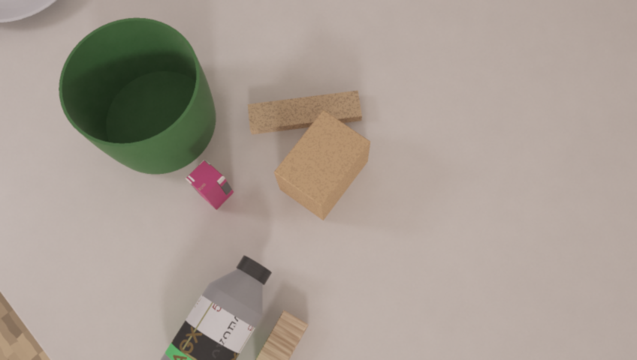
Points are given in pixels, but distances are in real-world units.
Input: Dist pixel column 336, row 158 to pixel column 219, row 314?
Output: 16.6 cm.
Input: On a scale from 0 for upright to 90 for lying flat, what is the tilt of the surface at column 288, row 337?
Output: 90°.
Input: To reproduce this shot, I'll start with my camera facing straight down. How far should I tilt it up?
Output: 17°.
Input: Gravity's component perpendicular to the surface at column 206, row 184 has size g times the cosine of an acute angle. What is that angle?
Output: 1°.
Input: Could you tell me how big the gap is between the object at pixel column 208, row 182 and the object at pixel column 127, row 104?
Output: 2.4 cm.
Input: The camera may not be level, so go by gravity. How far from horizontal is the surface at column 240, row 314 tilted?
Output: 32°.
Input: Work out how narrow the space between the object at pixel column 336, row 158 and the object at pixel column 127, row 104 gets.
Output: 8.3 cm.
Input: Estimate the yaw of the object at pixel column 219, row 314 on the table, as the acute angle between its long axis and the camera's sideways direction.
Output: 59°.
